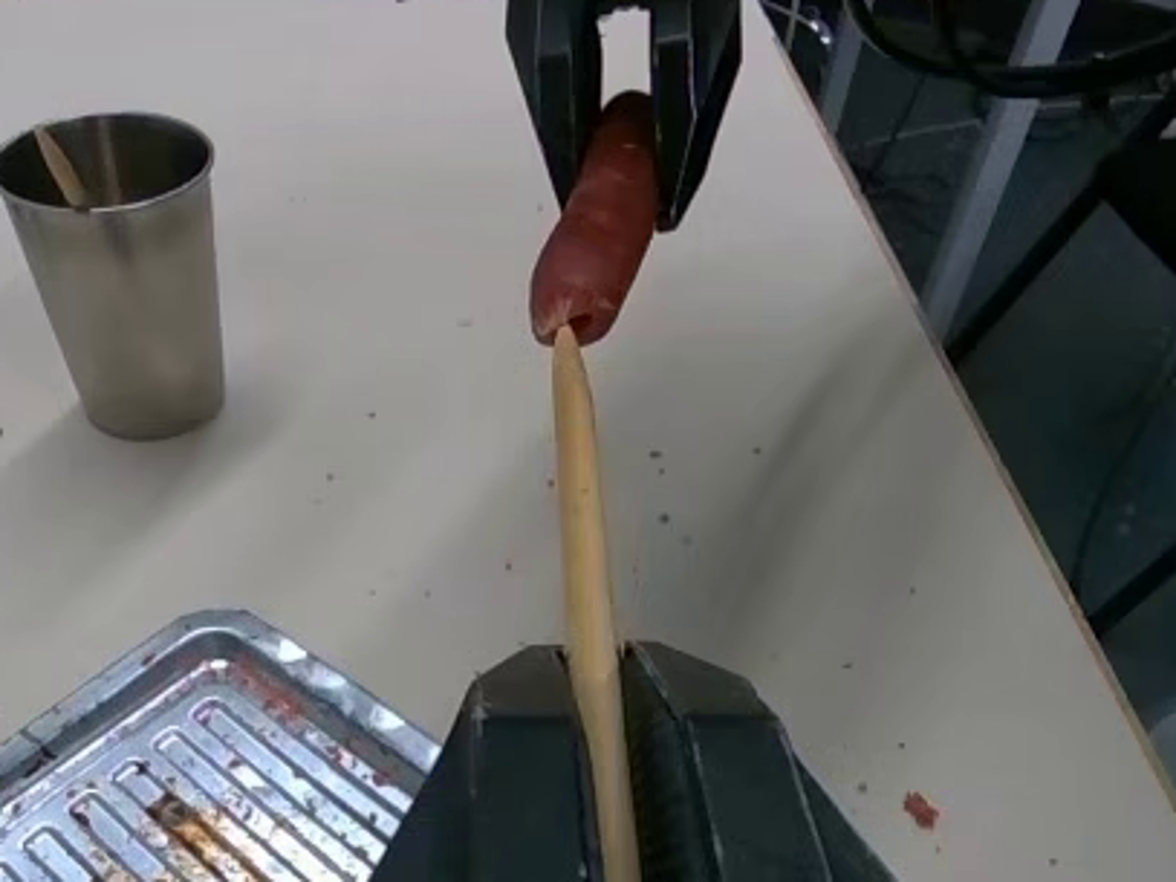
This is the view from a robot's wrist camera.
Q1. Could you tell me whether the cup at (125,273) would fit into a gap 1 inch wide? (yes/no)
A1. No

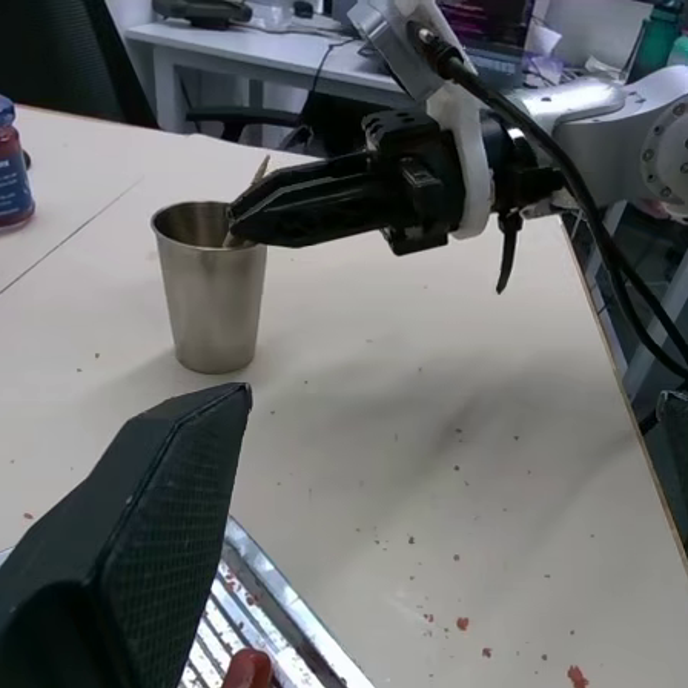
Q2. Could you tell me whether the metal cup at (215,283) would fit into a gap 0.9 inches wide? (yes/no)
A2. No

